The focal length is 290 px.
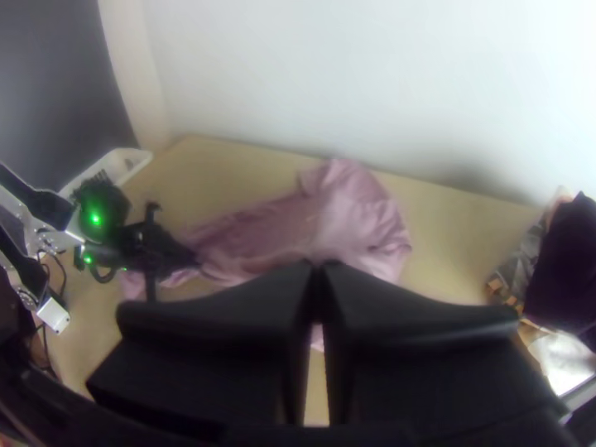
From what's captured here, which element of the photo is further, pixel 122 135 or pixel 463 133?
pixel 122 135

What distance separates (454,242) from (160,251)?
1.541 ft

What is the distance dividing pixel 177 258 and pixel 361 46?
581mm

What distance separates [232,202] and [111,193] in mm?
315

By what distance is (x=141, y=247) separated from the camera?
13.68 inches

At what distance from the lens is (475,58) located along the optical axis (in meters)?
0.425

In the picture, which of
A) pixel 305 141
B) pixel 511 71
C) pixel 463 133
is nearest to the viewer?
pixel 511 71

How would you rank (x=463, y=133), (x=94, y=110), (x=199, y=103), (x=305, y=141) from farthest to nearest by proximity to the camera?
1. (x=94, y=110)
2. (x=199, y=103)
3. (x=305, y=141)
4. (x=463, y=133)

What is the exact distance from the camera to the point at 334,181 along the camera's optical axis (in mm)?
588

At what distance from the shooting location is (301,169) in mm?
664

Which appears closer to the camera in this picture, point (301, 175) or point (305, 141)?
point (301, 175)

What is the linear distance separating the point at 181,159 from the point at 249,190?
322 mm

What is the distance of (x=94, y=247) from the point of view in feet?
0.943

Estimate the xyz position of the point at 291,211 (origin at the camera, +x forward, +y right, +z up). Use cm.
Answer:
(54.3, -1.2, 2.3)

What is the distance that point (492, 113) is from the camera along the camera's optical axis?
1.582 ft

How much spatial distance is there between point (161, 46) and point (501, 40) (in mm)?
1171

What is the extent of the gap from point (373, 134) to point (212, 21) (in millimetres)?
622

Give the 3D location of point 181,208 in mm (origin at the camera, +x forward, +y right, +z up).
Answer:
(621, -270, 30)

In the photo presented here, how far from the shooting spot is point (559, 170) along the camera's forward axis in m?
0.450

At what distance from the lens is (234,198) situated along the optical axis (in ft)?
2.023

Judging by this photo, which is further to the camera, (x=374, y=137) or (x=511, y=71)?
(x=374, y=137)

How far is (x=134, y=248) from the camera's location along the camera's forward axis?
1.115 ft

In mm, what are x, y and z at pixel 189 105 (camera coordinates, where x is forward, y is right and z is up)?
(1036, -457, 470)
